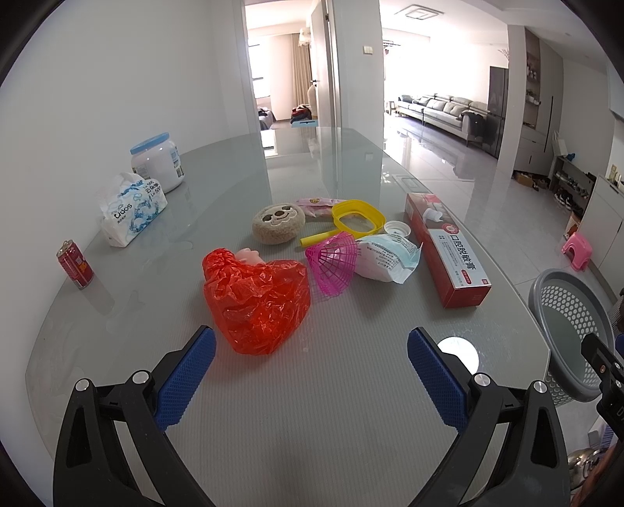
- farther object (the long red toothpaste box seen at 448,253 | the grey table seen at 312,429): the long red toothpaste box
- the crumpled red plastic bag seen at 257,300 depth value: 7.3 inches
- measured depth of the yellow funnel-like scoop seen at 357,218: 14.9 inches
- point-to-point distance the spot at pixel 296,387–the crumpled red plastic bag seen at 257,300: 3.5 inches
- the spot at pixel 199,99/the torn white-blue packet seen at 386,257 closer to camera: the torn white-blue packet seen at 386,257
- farther one between the spot at pixel 234,101 and the spot at pixel 296,387: the spot at pixel 234,101
- the spot at pixel 339,251 depth value: 10.3 inches
- est. distance the grey table seen at 312,429 to the long red toothpaste box seen at 448,253: 9.4 inches
